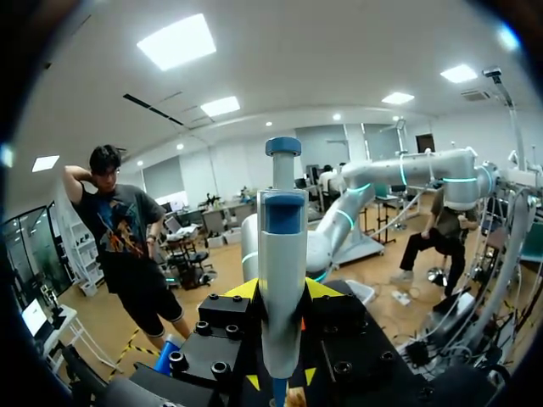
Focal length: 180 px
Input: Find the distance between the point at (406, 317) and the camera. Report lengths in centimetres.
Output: 106.7 centimetres
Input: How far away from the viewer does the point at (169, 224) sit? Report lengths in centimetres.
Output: 222.3 centimetres
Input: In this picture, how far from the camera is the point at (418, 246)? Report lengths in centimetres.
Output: 138.6 centimetres
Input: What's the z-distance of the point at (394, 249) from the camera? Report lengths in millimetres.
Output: 2224 millimetres
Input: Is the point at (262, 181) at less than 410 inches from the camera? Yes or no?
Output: yes
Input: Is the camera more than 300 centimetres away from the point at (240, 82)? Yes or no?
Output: no
